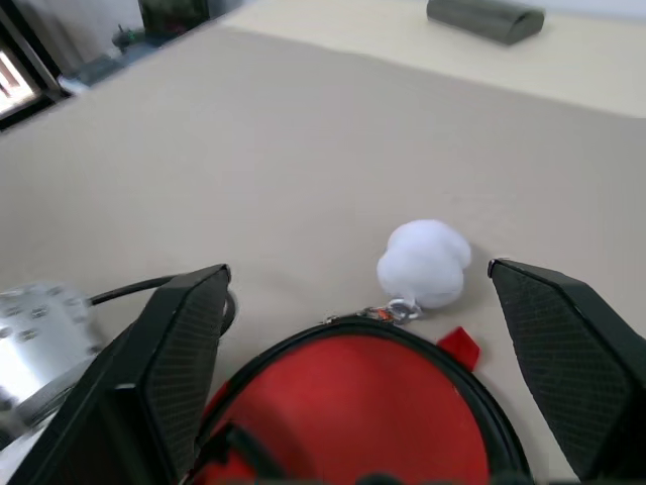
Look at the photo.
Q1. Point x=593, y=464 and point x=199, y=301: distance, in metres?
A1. I'd say 0.08 metres.

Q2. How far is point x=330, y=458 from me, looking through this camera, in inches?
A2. Close to 9 inches.

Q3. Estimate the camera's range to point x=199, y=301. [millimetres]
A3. Maybe 81 millimetres.

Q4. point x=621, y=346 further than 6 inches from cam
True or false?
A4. false

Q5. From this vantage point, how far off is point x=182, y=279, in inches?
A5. 3 inches, roughly.

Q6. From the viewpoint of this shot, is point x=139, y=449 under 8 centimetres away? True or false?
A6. true

